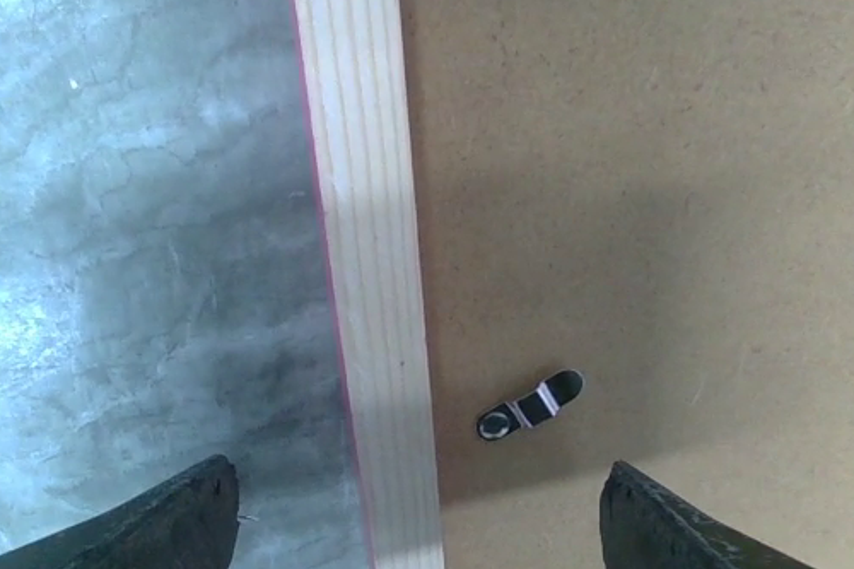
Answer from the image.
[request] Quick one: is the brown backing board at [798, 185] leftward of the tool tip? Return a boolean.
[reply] False
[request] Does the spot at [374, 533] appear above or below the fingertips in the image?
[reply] Below.
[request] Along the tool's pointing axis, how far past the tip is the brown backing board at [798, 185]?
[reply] 4.1cm.
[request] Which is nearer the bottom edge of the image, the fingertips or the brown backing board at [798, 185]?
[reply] The fingertips.
